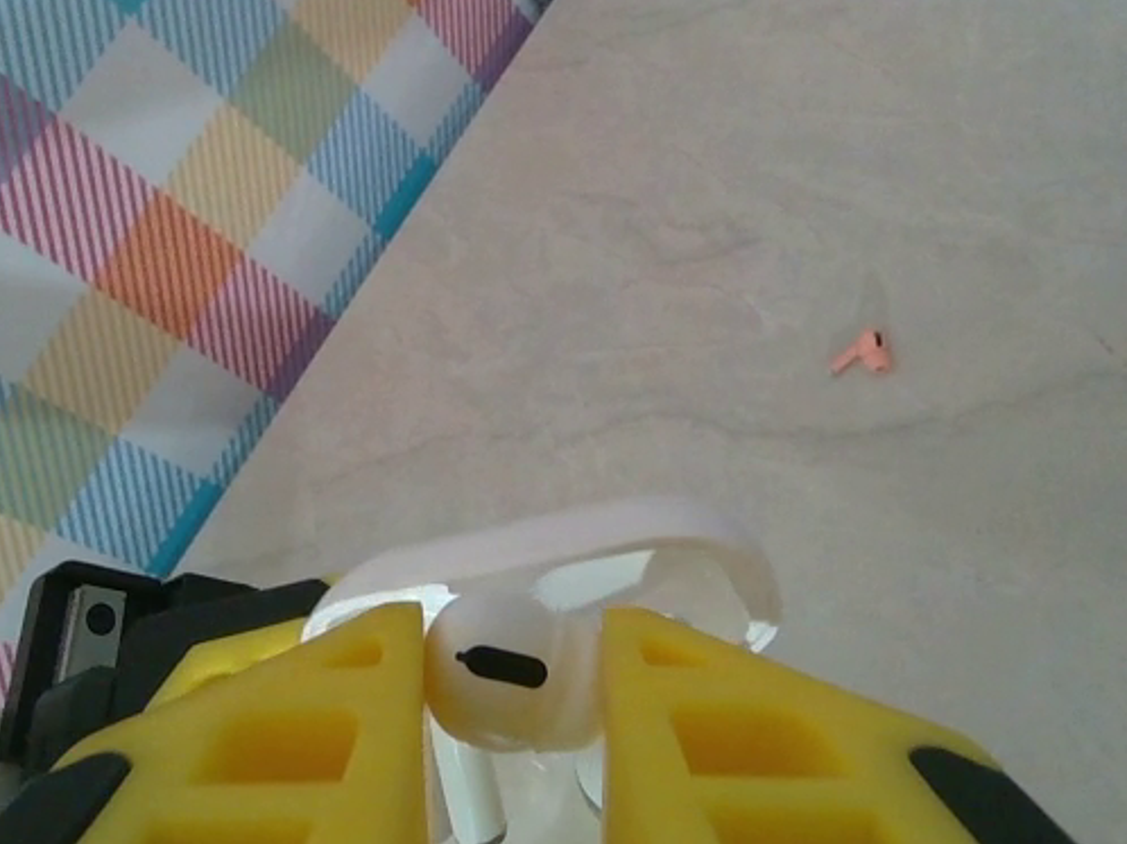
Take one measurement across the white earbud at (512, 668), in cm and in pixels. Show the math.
True size ~ 1.5 cm
Edges: (512, 593), (512, 750)
Size in the image = 750 - 593 = 157 px
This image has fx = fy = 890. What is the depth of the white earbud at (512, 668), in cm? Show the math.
Distance from the camera = focal length * true size / size in the image = 890 * 1.5 / 157 = 8.5 cm
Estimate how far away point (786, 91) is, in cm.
56.9
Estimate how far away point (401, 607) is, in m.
0.090
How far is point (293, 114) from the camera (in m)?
0.731
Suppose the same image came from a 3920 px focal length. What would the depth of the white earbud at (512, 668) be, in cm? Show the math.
Distance from the camera = focal length * true size / size in the image = 3920 * 1.5 / 157 = 37.5 cm
